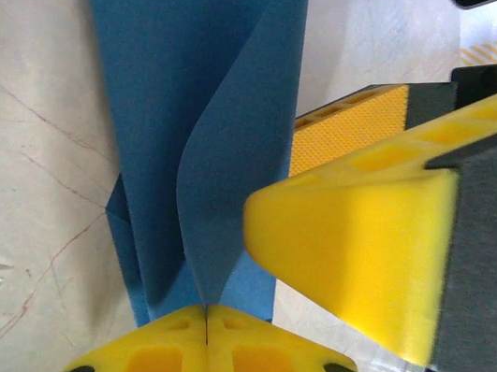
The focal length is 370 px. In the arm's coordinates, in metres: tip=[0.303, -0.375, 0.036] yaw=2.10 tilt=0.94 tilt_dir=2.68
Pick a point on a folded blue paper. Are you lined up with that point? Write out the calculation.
Folded blue paper: at (181, 102)
Where the gripper would land if lowered straight down: (206, 326)
Offset right in the picture ≈ -0.005 m
Offset up in the picture ≈ 0.057 m
Picture right, in the arm's axes = (cos(yaw), sin(yaw)) = (cos(2.10), sin(2.10)) = (-0.505, 0.863)
Picture up, in the arm's axes = (-sin(yaw), cos(yaw)) = (-0.863, -0.505)
Move = offset right × picture right + offset up × picture up = -0.005 × (-0.505, 0.863) + 0.057 × (-0.863, -0.505) = (-0.047, -0.033) m
Goal = tip + move = (0.303, -0.375) + (-0.047, -0.033) = (0.256, -0.408) m
Distance to move = √((-0.047)² + (-0.033)²) = 0.057 m
Lined up (within 0.02 m)? 0.057 ≥ 0.02, so no
